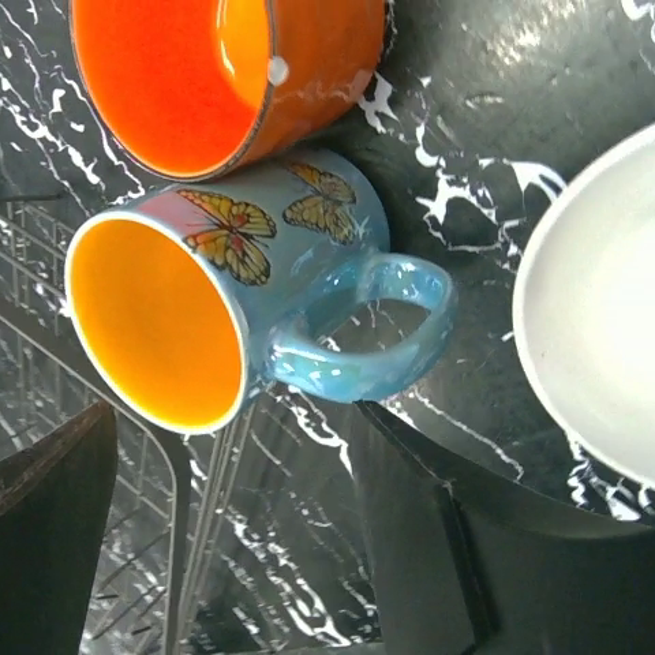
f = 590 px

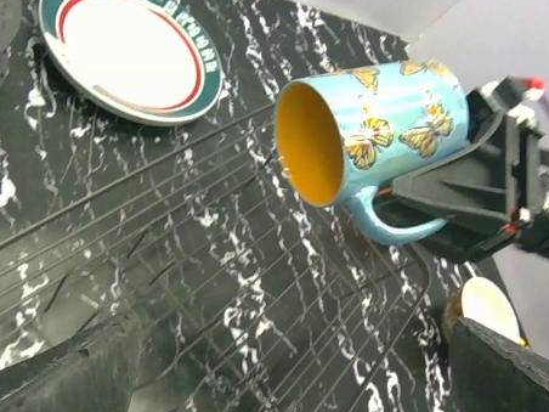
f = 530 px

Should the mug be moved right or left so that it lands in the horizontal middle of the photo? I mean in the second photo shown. left
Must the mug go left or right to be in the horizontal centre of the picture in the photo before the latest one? right
